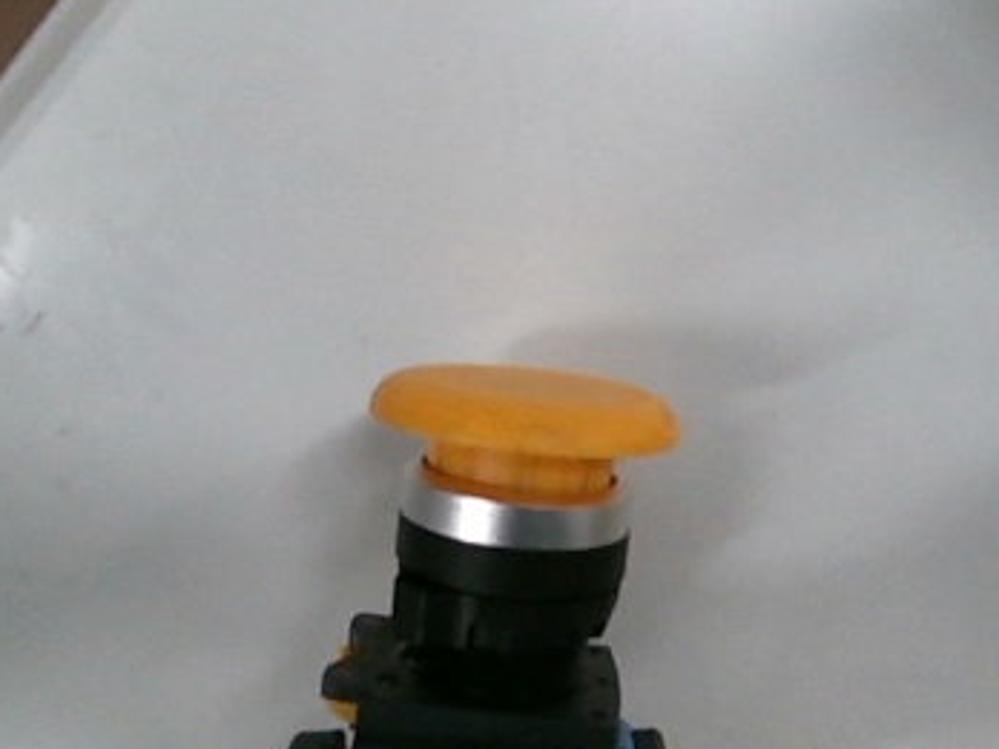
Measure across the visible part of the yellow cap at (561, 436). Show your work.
True size: about 3.7 cm
Edge pixels: (387, 424), (673, 445)
Size in pixels = sqrt((673 - 387)^2 + (445 - 424)^2) = 287 px
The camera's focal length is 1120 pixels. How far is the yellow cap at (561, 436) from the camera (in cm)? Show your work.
Distance from the camera = focal length * true size / size in pixels = 1120 * 3.7 / 287 = 14.4 cm
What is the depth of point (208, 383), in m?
0.17
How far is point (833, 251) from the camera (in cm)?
16.4
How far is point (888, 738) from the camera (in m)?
0.18
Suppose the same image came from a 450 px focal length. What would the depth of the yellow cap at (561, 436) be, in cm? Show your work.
Distance from the camera = focal length * true size / size in pixels = 450 * 3.7 / 287 = 5.8 cm
